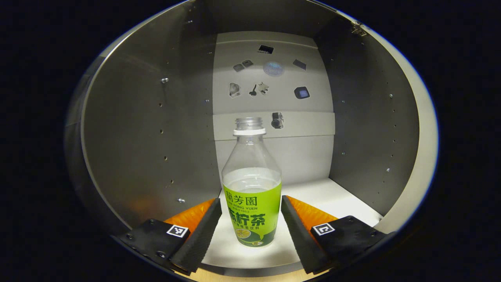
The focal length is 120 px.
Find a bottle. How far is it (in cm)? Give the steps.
Location: (251, 173)
Edges: (222, 182), (281, 182)
Apparent span = 281 - 222 = 59 px
True span ≈ 5.6 cm
Distance from the camera = focal length · true span / apparent span = 120 · 5.6 / 59 = 11.4 cm
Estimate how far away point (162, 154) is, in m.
0.12
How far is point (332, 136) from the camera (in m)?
0.32
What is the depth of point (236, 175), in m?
0.11
